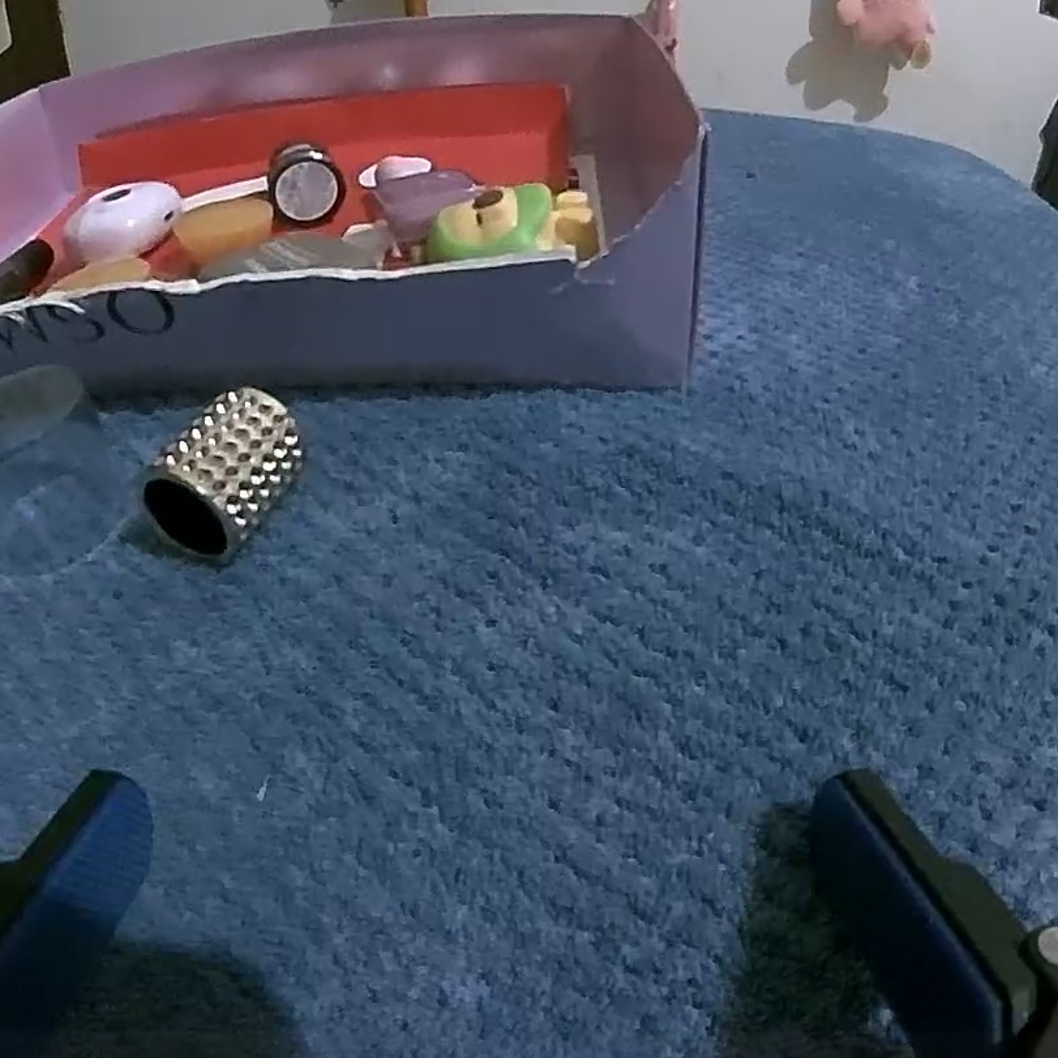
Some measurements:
Query: Is the studded silver cylinder at [225, 475] closest to the right or left edge of the photo?
a) right
b) left
Result: b
Query: Pulling the studded silver cylinder at [225, 475] to centre it in the picture: is the trailing edge its left or right side?
a) right
b) left
Result: b
